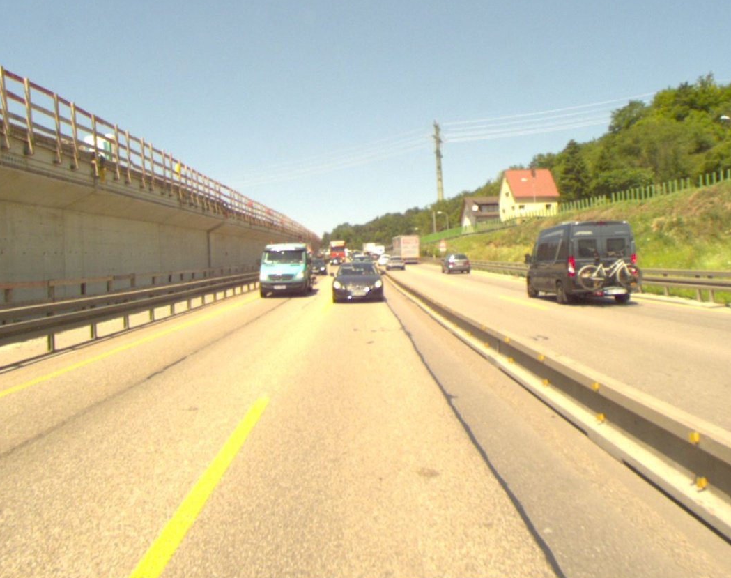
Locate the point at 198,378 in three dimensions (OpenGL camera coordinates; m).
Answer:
(-2.46, -1.30, -9.35)

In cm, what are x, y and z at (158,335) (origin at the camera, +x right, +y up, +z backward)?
(-499, -109, -1523)

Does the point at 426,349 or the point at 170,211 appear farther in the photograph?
the point at 170,211

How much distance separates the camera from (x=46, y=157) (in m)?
17.3

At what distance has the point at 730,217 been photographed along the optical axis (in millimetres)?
38423

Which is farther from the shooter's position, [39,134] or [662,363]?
[39,134]

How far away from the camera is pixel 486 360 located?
9398 millimetres

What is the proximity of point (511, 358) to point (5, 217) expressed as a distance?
15.1 metres

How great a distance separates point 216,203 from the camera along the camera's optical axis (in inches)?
1480

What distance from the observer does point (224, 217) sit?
39.7 m

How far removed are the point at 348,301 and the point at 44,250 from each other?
34.2 ft

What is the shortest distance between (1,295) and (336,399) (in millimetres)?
13260

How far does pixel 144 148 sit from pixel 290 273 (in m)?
7.59

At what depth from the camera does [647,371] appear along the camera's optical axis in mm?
8724

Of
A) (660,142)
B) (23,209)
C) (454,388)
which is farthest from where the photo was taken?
(660,142)

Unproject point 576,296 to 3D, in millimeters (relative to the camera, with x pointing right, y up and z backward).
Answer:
(5980, -210, -18134)

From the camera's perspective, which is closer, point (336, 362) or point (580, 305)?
point (336, 362)

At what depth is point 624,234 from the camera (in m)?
17.4

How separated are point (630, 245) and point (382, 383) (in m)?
11.6

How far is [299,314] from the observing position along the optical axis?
753 inches

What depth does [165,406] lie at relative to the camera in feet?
24.7

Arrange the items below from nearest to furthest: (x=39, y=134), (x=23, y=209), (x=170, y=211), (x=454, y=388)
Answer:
(x=454, y=388)
(x=39, y=134)
(x=23, y=209)
(x=170, y=211)

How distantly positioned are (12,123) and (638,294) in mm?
16394
